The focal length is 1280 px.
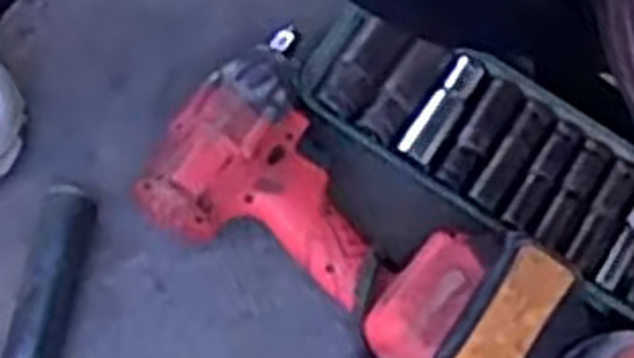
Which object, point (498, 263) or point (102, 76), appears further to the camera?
point (102, 76)

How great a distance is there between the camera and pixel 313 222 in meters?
0.765

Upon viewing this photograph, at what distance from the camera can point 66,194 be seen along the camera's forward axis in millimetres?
760

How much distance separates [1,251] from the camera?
2.537 feet

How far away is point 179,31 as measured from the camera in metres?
0.849

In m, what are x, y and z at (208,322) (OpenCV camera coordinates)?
(-0.067, 0.088, 0.788)

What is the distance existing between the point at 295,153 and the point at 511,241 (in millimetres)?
137

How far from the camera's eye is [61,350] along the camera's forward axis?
765 millimetres

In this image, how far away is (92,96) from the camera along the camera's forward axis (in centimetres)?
82.1

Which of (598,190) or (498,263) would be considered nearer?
(498,263)

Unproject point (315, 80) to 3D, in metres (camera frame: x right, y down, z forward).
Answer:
(-0.001, -0.063, 0.813)

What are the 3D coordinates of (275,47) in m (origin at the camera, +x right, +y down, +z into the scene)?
(-0.026, -0.082, 0.801)

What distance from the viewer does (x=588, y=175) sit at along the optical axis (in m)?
0.826

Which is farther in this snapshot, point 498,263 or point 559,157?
point 559,157

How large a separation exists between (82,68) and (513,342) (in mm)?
322

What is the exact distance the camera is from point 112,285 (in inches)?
30.69

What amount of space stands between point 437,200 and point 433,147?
3.3 centimetres

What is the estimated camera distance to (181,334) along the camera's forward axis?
784mm

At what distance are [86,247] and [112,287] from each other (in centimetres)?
3.0

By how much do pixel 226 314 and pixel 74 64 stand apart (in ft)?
0.626

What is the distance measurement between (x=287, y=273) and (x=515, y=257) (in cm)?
14.2
